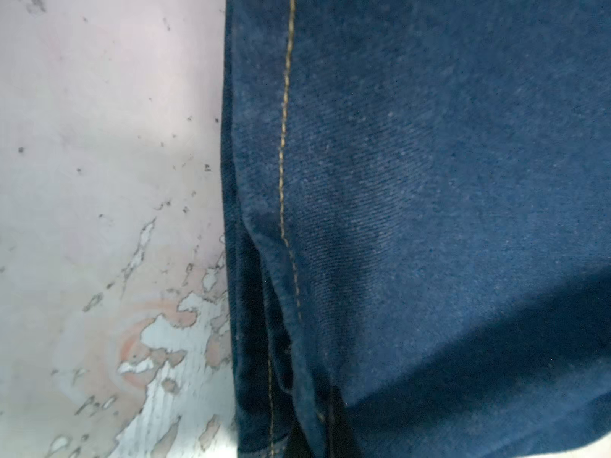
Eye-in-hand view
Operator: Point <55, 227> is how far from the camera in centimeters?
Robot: 8.9 centimetres
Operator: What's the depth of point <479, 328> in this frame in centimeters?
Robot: 9.3 centimetres
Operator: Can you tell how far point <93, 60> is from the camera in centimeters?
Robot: 9.3 centimetres
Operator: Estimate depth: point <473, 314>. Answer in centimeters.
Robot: 9.2 centimetres
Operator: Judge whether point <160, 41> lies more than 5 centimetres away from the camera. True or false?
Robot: True
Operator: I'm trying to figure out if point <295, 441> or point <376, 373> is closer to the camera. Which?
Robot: Point <295, 441>
